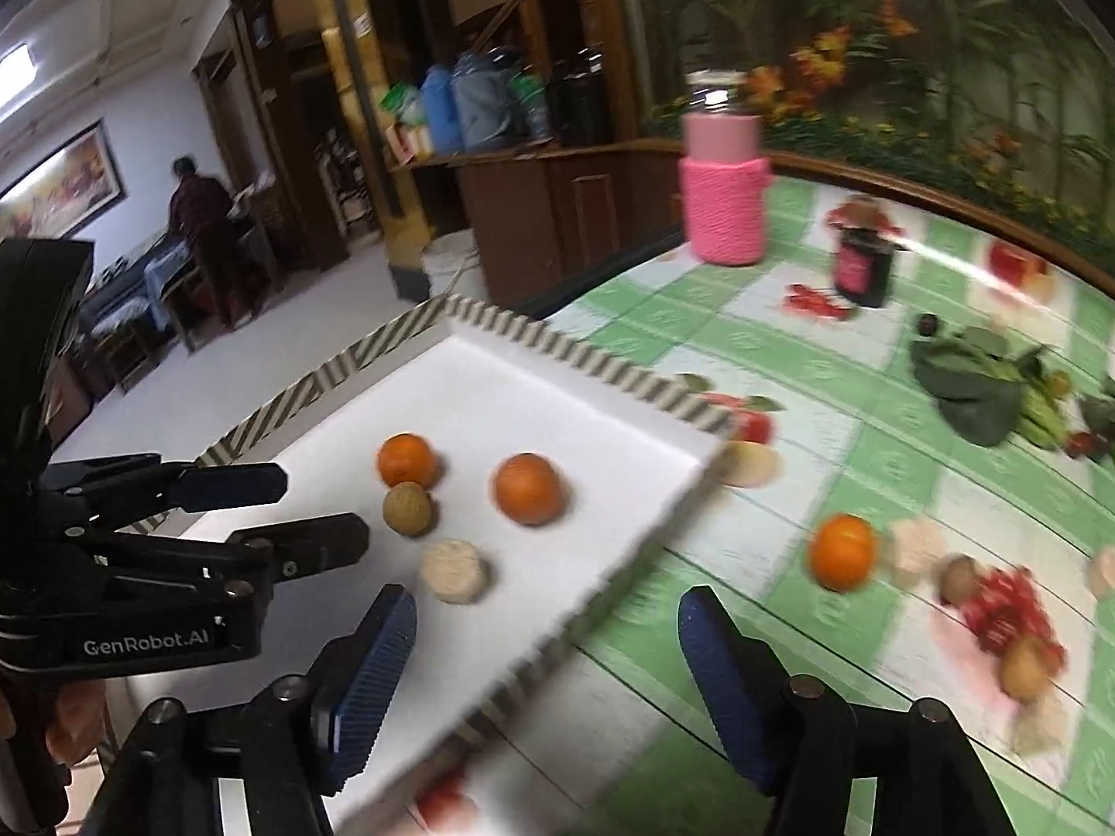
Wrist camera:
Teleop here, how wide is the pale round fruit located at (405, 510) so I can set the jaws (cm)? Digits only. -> 2.5
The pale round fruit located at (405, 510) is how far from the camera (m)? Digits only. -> 0.212
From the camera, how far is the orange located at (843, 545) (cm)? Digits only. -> 16.3
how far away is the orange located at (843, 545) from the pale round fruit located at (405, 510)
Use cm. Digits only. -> 19.1
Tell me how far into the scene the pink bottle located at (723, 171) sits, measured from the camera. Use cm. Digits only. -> 33.0
